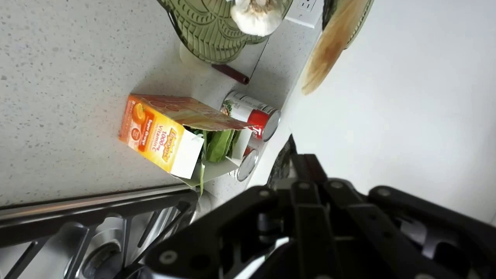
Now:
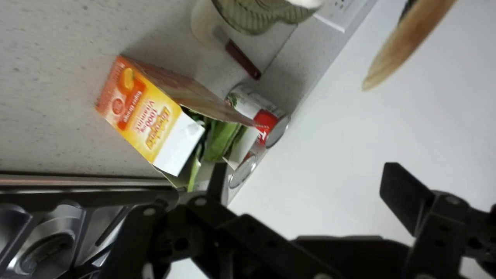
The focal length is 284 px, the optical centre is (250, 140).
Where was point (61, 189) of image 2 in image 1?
[104, 206]
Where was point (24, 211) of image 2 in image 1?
[82, 226]
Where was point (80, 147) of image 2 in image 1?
[113, 170]
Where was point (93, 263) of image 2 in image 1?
[139, 262]
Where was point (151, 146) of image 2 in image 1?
[167, 160]
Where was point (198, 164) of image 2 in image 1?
[203, 167]
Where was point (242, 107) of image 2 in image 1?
[237, 110]
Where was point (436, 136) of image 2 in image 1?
[410, 105]
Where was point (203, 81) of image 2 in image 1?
[199, 97]
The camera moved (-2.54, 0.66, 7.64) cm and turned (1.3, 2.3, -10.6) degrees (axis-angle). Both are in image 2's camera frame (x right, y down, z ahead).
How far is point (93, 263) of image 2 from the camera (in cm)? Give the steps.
Same point in image 1: (139, 262)
Lens distortion: small
With the camera's turn undone = (139, 262) rotated by (-1.3, -2.3, 10.6) degrees = (103, 248)
Shift in y = 248 − 263 = -15 px
Pixels from centre = 248 − 140 = 108 px
Depth = (focal length × move down − pixels from centre × move ahead) ÷ shift = (284 × 0.66 − 108 × 7.64) ÷ (-15) = (187.44 − 825.12) ÷ (-15) = -637.68 ÷ (-15) = 42.5 cm
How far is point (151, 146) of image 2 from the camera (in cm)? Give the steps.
Same point in image 1: (167, 160)
Lens distortion: small
With the camera's turn undone = (167, 160) rotated by (-1.3, -2.3, 10.6) degrees = (152, 150)
Shift in y = 150 − 146 = 4 px, too small to triangulate
Depth by eye ≈ 27.7 cm
